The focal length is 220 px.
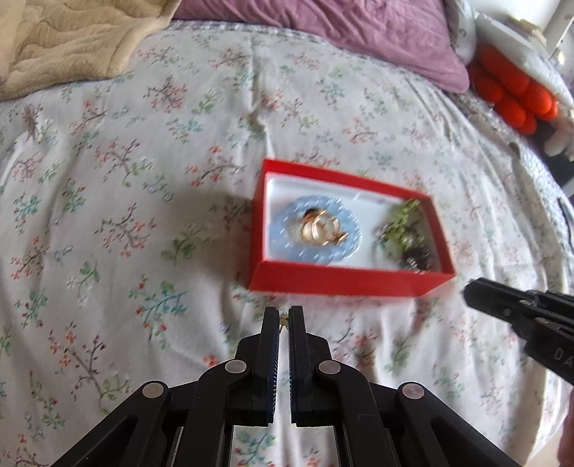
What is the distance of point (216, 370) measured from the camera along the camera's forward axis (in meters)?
0.073

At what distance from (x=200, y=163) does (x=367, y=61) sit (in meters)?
0.410

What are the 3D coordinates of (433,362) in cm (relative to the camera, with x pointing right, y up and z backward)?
(16.9, -13.9, -24.1)

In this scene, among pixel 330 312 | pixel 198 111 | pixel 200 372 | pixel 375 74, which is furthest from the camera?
pixel 375 74

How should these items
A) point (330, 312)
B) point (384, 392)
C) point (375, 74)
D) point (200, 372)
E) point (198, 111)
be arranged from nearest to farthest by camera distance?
point (384, 392)
point (200, 372)
point (330, 312)
point (198, 111)
point (375, 74)

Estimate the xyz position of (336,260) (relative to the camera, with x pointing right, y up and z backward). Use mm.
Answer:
(40, -15, -209)

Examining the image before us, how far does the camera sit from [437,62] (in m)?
0.481

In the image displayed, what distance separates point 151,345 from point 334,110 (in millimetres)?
372

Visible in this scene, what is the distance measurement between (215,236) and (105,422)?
195 mm

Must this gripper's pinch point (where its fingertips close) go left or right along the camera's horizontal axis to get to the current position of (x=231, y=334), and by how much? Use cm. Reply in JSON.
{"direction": "left", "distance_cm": 4.5}

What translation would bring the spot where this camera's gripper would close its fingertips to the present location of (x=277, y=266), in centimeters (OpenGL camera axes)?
(-0.7, 1.7, -5.3)

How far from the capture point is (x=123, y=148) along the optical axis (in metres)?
0.243

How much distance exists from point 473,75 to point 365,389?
96.6 cm

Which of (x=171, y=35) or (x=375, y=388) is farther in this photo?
(x=171, y=35)

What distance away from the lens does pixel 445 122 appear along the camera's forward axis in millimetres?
431

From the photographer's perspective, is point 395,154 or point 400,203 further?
point 395,154

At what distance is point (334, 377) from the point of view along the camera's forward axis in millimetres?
72

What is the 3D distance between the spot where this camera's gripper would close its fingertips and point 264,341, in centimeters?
4.0

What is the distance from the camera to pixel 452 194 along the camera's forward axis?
0.356 meters

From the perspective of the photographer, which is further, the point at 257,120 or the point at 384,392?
the point at 257,120

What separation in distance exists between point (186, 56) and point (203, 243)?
0.311 m

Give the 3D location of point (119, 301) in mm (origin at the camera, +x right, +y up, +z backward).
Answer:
(-141, -51, -181)

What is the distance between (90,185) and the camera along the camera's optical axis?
216 millimetres

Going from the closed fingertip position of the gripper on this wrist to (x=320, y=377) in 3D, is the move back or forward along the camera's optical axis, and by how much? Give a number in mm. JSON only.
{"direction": "back", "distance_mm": 57}

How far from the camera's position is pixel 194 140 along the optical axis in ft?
0.889

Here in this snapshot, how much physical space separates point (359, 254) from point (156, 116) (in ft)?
0.955

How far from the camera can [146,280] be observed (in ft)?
0.643
